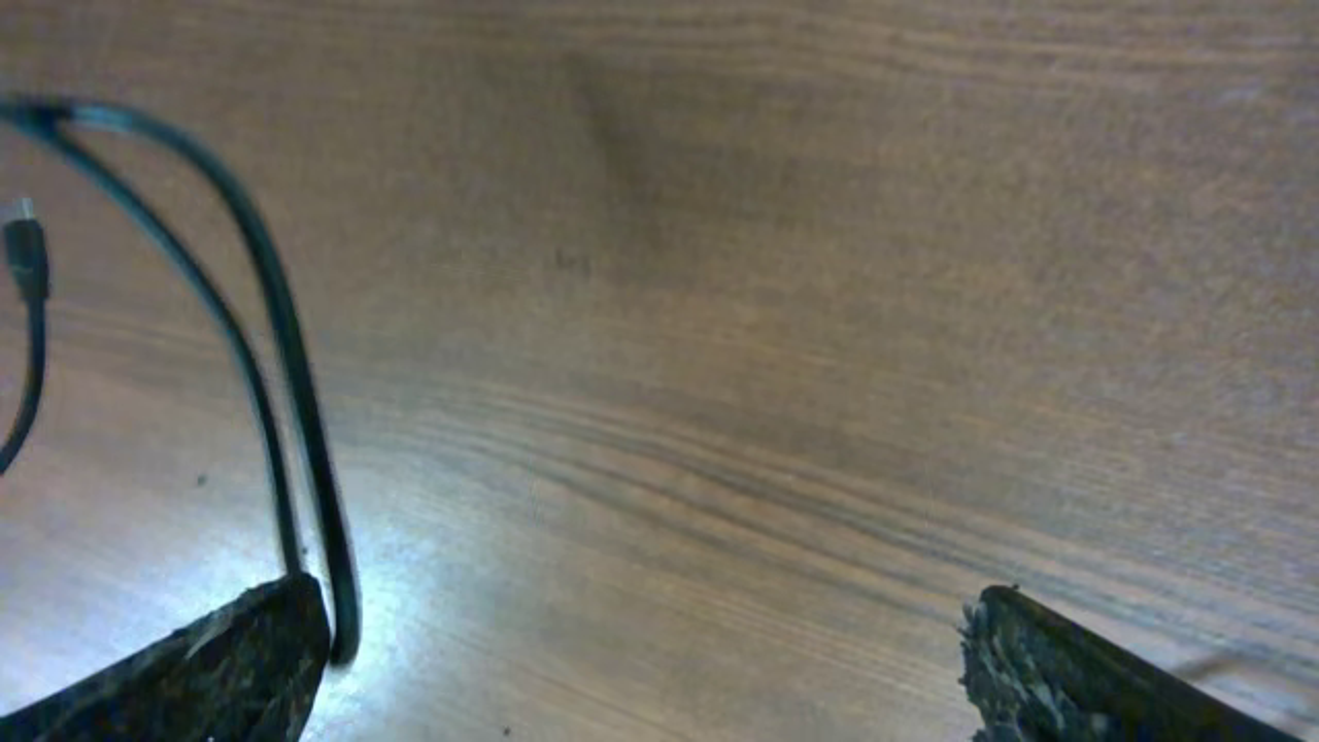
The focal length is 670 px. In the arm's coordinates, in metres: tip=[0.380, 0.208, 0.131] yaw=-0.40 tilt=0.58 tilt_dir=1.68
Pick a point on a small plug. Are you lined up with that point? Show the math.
Small plug: at (34, 258)
Spot straight below the gripper: (781, 501)
Error right in the image ≈ -0.394 m
Error up in the image ≈ 0.112 m
Image right, in the arm's axes = (cos(yaw), sin(yaw)) = (cos(-0.40), sin(-0.40)) = (0.921, -0.389)
Image up, in the arm's axes = (-sin(yaw), cos(yaw)) = (0.389, 0.921)
Move = error right × image right + error up × image up = -0.394 × (0.921, -0.389) + 0.112 × (0.389, 0.921) = (-0.319, 0.256) m
New position = tip + move = (0.380, 0.208) + (-0.319, 0.256) = (0.061, 0.464) m
Distance to move = √((-0.319)² + 0.256²) = 0.409 m
Lined up (within 0.02 m)? 0.409 ≥ 0.02, so no
